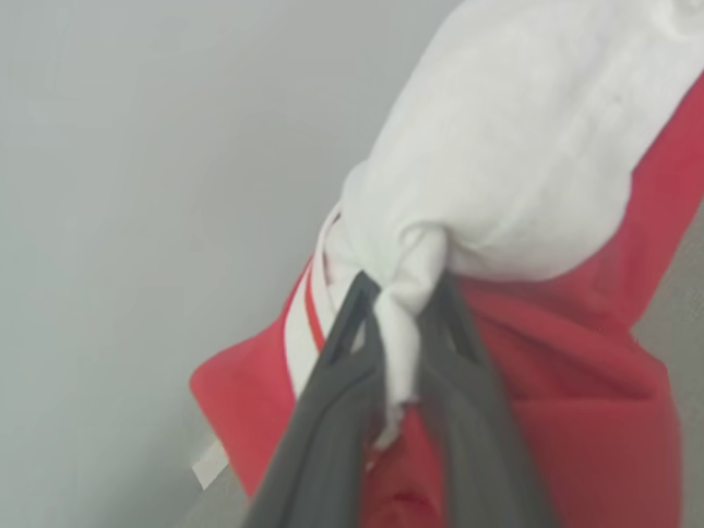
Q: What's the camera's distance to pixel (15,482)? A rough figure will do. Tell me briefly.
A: Looks like 0.55 m.
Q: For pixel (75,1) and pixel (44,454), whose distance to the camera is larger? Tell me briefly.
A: Pixel (44,454), by depth.
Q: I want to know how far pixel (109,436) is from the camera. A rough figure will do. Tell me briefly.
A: About 0.58 m from the camera.
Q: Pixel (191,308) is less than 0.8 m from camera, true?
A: yep
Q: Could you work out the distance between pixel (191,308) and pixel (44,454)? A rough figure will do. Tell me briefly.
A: Best guess: 0.19 m.
